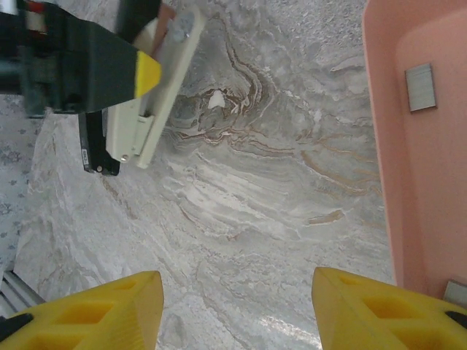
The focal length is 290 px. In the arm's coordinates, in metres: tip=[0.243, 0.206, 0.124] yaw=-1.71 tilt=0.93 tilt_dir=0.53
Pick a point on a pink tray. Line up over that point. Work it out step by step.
Pink tray: at (379, 109)
Going straight down, the gripper lands at: (351, 262)
Error right in the picture ~ 0.036 m
Error up in the picture ~ 0.077 m
Picture right, in the arm's axes = (cos(yaw), sin(yaw)) = (cos(-1.71), sin(-1.71)) = (-0.139, -0.990)
Picture up, in the arm's axes = (-sin(yaw), cos(yaw)) = (0.990, -0.139)
Move = error right * picture right + error up * picture up = 0.036 * (-0.139, -0.990) + 0.077 * (0.990, -0.139) = (0.071, -0.046) m
Goal = tip + move = (0.243, 0.206) + (0.071, -0.046) = (0.314, 0.160) m
Length of the move = sqrt(0.071**2 + (-0.046)**2) = 0.085 m
Lined up to begin with (within 0.02 m)? 0.085 >= 0.02, so no
